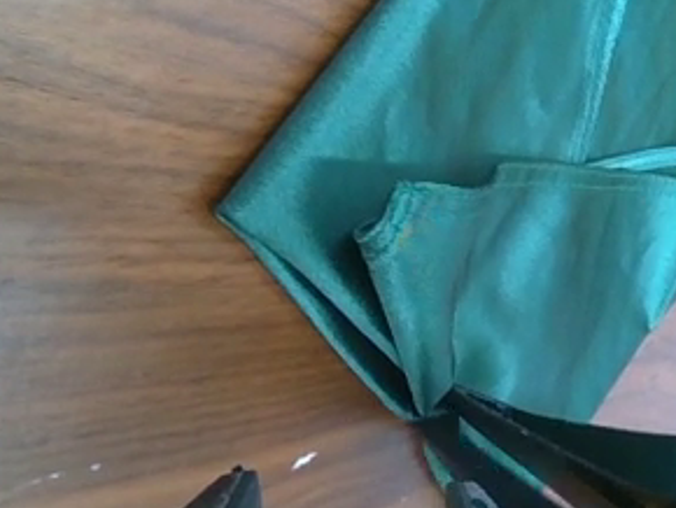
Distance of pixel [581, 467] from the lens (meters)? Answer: Maybe 0.238 m.
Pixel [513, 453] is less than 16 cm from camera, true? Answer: nope
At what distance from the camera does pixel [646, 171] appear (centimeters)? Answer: 33.7 cm.
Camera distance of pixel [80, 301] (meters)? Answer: Close to 0.183 m.
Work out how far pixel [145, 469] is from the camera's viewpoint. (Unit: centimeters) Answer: About 21.4 cm.
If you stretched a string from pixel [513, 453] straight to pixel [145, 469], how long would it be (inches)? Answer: About 4.2 in.
